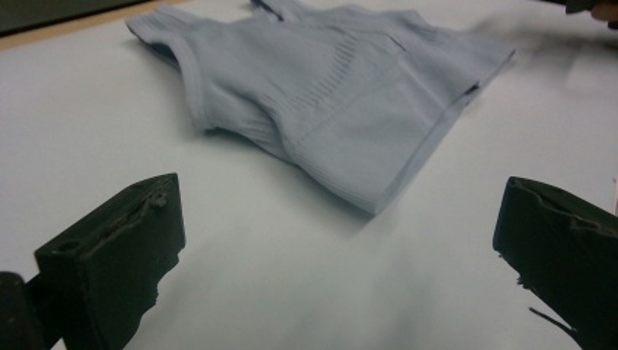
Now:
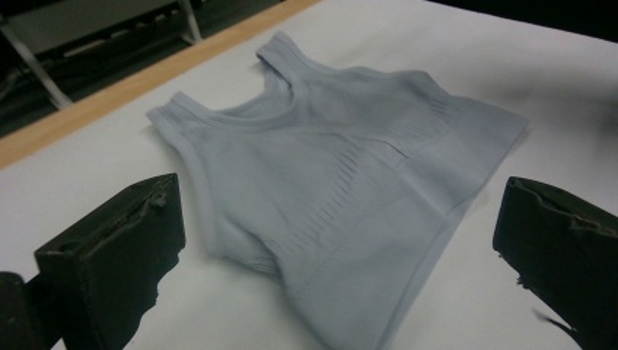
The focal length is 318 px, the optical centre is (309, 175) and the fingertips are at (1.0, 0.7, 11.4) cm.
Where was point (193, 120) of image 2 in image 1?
[179, 24]
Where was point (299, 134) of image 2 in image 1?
[295, 27]
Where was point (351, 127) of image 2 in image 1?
[349, 24]
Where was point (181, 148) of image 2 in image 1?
[165, 39]
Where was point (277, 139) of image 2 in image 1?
[271, 29]
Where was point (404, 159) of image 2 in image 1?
[402, 52]
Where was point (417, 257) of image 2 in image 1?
[420, 135]
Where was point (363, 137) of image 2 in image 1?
[362, 30]
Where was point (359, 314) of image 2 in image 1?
[364, 167]
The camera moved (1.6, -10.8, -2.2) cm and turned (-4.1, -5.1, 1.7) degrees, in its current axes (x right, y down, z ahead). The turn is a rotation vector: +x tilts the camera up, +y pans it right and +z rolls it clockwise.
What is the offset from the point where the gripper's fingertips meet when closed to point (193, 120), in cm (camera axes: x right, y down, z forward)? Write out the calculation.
Match in image 1: (179, 24)
Lens distortion: small
Corrected for the turn = (179, 24) rotated by (4.1, 5.1, -1.7) degrees = (202, 4)
Shift in y = 4 - 120 = -116 px
Pixels from centre = 4 - 175 = -171 px
Depth = (focal length * move down - pixels from centre * move ahead) / shift = (318 * (-10.8) - (-171) * (-2.2)) / (-116) = (-3434.4 - 376.2) / (-116) = -3810.6 / (-116) = 32.9 cm
Right of the camera = (x - centre x) * depth / focal length = (193 - 309) * 32.9 / 318 = -12.0 cm
Down from the camera = (y - centre y) * depth / focal length = (120 - 175) * 32.9 / 318 = -5.7 cm
From the fingertips = (right, down, depth) - fingertips = (-12.0, -5.7, 32.9) - (1.0, 0.7, 11.4) = (-13.0, -6.4, 21.5) cm
Between the fingers? no
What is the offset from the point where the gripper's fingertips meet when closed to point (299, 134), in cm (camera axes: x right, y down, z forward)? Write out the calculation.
Match in image 1: (295, 27)
Lens distortion: small
Corrected for the turn = (295, 27) rotated by (4.1, 5.1, -1.7) degrees = (318, -2)
Shift in y = -2 - 134 = -136 px
Pixels from centre = -2 - 175 = -177 px
Depth = (focal length * move down - pixels from centre * move ahead) / shift = (318 * (-10.8) - (-177) * (-2.2)) / (-136) = (-3434.4 - 389.4) / (-136) = -3823.8 / (-136) = 28.1 cm
Right of the camera = (x - centre x) * depth / focal length = (299 - 309) * 28.1 / 318 = -0.9 cm
Down from the camera = (y - centre y) * depth / focal length = (134 - 175) * 28.1 / 318 = -3.6 cm
From the fingertips = (right, down, depth) - fingertips = (-0.9, -3.6, 28.1) - (1.0, 0.7, 11.4) = (-1.9, -4.3, 16.7) cm
Between the fingers? no
